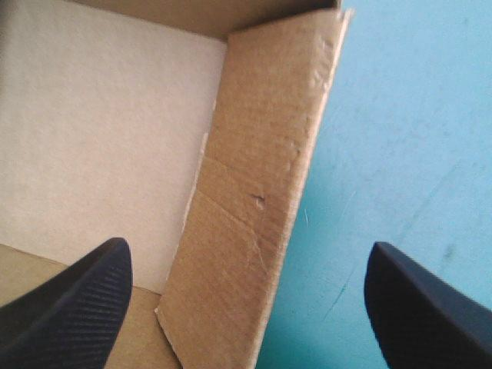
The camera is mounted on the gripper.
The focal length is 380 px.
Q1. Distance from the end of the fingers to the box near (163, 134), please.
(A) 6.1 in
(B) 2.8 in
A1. (A) 6.1 in

